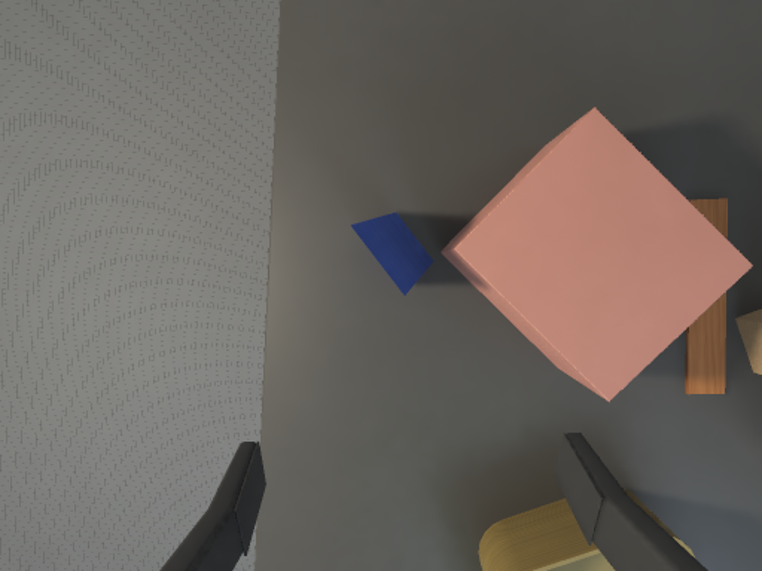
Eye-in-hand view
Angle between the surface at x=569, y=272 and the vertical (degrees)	90 degrees
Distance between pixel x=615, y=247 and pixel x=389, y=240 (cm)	15.7 centimeters
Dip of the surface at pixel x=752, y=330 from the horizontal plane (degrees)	90 degrees
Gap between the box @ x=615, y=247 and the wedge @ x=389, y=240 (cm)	0.9 centimeters
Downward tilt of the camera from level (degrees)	86 degrees
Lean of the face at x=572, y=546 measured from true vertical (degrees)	0 degrees
